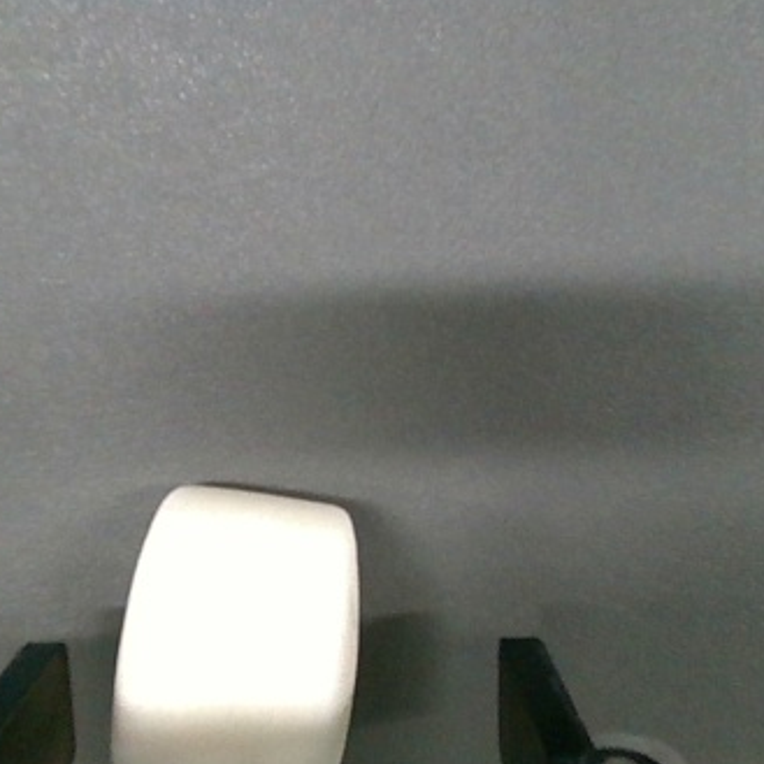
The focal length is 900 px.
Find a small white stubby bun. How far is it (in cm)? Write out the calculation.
Location: (240, 669)
Edge pixels: (116, 658), (353, 691)
Size in pixels = sqrt((353 - 116)^2 + (691 - 658)^2) = 239 px
True size ≈ 3.7 cm
Distance from the camera = focal length * true size / size in pixels = 900 * 3.7 / 239 = 13.9 cm
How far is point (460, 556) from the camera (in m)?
0.170
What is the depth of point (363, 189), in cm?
15.6
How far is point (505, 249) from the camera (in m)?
0.158
